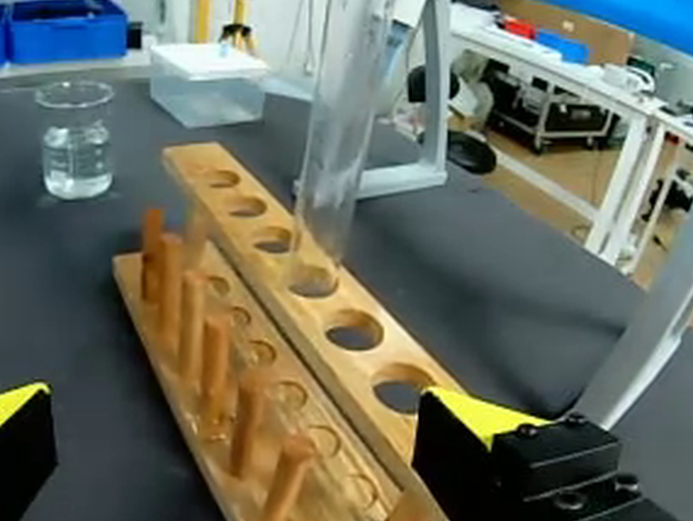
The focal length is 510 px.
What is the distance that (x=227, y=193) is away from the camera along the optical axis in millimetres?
243

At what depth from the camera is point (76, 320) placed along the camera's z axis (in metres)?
0.265

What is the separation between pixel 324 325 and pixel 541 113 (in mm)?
3248

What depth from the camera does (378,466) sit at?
217mm

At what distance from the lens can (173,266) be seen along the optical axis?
22.7 centimetres

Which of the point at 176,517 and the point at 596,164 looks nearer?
the point at 176,517

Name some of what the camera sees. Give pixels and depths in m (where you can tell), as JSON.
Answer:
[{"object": "glass beaker", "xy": [76, 139]}, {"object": "tube", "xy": [348, 57], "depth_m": 0.149}, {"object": "rack", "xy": [266, 400]}]

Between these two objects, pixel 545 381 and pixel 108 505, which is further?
pixel 545 381

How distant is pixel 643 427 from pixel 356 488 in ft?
0.649

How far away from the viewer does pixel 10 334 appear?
0.240 metres

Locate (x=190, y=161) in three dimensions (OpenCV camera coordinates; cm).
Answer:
(-8.4, -5.4, 26.6)

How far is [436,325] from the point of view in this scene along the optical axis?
12.90 inches

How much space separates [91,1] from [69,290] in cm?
201.2

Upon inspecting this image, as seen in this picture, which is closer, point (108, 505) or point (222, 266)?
point (108, 505)

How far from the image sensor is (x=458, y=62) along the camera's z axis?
314.5 cm

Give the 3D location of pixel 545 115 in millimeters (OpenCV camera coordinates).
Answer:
(1289, -862, 2981)

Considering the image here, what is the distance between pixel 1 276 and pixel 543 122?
3.229m

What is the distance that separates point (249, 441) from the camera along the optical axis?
185 mm
